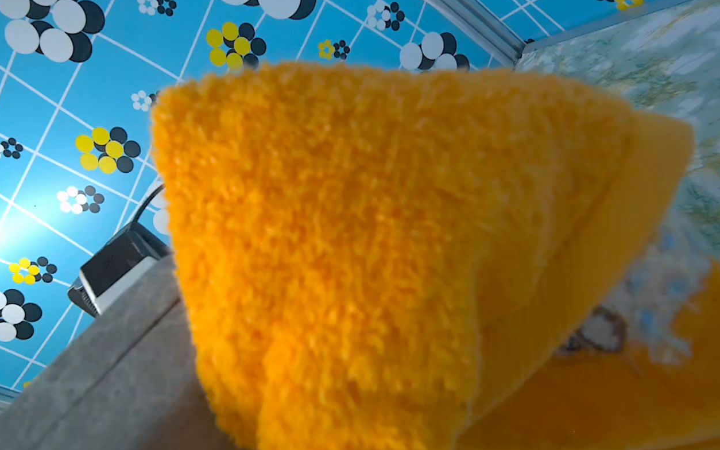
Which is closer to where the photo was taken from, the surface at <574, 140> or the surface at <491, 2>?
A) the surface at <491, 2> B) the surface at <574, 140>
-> B) the surface at <574, 140>
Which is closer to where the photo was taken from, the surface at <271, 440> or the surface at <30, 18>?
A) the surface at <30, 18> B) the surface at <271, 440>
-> B) the surface at <271, 440>
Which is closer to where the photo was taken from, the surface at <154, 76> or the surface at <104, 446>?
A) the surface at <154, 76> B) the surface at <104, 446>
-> B) the surface at <104, 446>
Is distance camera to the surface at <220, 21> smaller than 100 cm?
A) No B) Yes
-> B) Yes
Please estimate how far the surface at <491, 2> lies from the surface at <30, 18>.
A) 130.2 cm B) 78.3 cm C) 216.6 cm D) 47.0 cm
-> B) 78.3 cm
